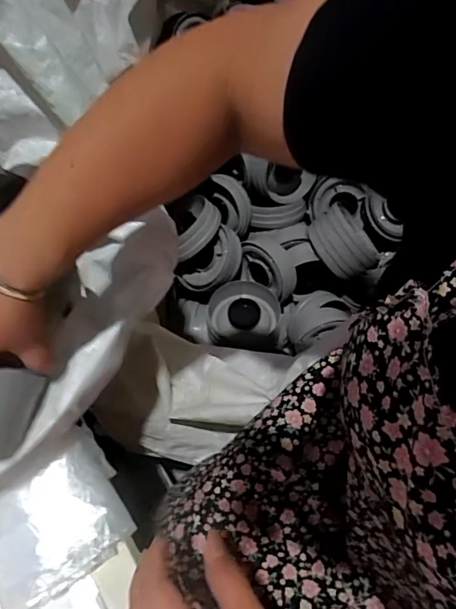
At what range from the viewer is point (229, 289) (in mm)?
1038

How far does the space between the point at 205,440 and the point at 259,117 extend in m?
0.553

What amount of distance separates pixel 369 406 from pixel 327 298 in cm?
81.5

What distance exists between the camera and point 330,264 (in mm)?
1036

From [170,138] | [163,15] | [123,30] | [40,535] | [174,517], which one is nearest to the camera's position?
[170,138]

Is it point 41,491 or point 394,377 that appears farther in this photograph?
point 41,491

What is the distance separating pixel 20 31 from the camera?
0.380m

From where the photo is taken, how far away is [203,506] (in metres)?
0.486

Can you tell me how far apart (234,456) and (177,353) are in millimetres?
290

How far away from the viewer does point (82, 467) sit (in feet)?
1.597

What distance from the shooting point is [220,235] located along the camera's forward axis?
3.439ft

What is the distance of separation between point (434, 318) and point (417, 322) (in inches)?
0.60

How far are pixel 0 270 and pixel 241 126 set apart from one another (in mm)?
192

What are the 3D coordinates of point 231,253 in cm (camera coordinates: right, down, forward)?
(0.8, -11.4, 105.5)

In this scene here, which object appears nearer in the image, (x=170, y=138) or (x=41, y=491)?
(x=170, y=138)

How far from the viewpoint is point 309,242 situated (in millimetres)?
1042

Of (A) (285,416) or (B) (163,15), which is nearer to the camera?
(A) (285,416)

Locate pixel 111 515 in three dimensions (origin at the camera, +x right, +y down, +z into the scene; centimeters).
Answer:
(-11.6, 21.2, 47.7)

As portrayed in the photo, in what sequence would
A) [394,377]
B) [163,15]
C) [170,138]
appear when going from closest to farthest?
[394,377] → [170,138] → [163,15]

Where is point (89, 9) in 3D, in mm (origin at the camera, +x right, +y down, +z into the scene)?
(-308, -658, 1083)

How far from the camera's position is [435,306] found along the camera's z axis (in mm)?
251

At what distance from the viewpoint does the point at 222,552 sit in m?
0.303

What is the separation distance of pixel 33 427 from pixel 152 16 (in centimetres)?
114.9
